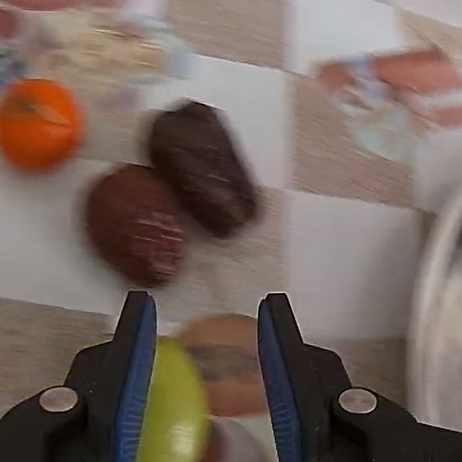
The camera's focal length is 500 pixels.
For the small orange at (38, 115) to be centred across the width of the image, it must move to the right.
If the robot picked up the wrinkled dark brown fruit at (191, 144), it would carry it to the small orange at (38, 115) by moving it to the left in the frame.
